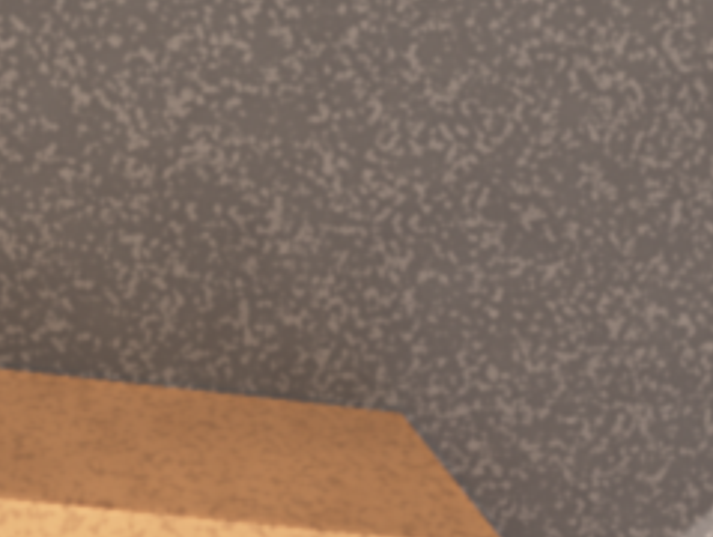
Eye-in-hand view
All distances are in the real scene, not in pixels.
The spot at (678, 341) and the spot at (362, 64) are four inches apart.
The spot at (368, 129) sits nine inches from the camera.
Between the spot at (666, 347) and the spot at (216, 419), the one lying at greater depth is the spot at (666, 347).
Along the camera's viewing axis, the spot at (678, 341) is nine inches out.
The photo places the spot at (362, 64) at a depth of eight inches.
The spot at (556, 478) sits nine inches from the camera.
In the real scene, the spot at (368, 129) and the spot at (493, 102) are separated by one inch, point to point.
